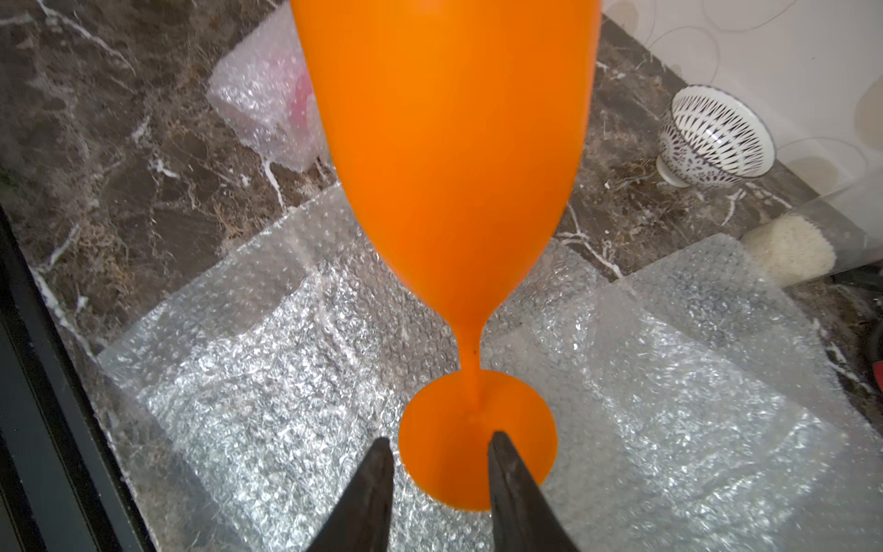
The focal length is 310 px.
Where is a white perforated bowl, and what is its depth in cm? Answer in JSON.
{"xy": [715, 140], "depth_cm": 35.4}
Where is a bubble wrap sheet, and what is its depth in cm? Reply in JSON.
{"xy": [323, 376], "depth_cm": 23.3}
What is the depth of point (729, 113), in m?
0.340
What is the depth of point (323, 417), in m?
0.224
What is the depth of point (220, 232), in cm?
26.2
